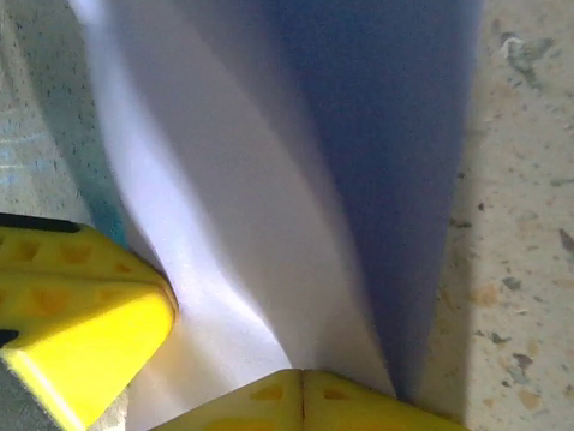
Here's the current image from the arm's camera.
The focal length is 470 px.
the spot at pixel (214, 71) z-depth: 100 millimeters.
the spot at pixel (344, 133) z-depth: 77 millimeters.
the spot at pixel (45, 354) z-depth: 104 millimeters.
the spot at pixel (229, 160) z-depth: 102 millimeters.
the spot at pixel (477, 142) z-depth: 60 millimeters.
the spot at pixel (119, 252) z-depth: 137 millimeters.
